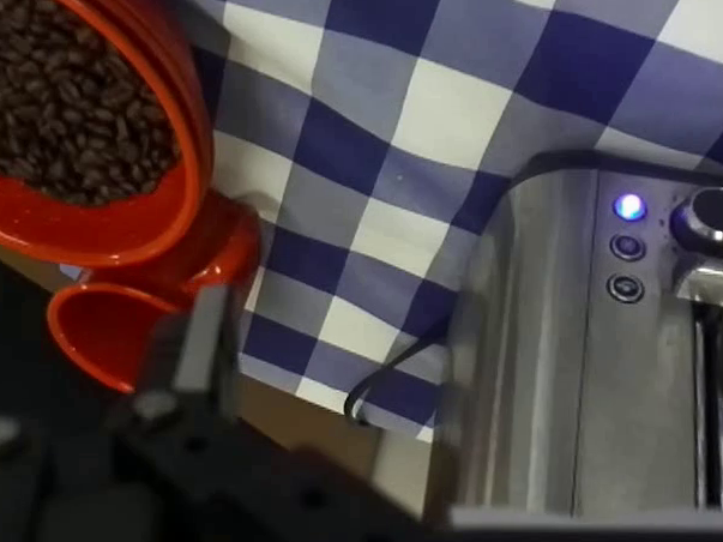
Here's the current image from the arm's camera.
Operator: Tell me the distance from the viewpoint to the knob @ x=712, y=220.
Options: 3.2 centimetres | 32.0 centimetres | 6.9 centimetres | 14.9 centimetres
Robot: 32.0 centimetres
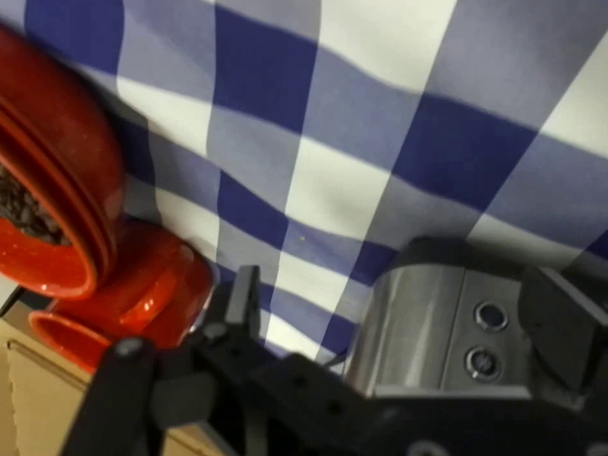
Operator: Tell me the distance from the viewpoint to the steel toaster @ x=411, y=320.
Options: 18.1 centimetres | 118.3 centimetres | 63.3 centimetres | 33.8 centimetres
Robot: 18.1 centimetres
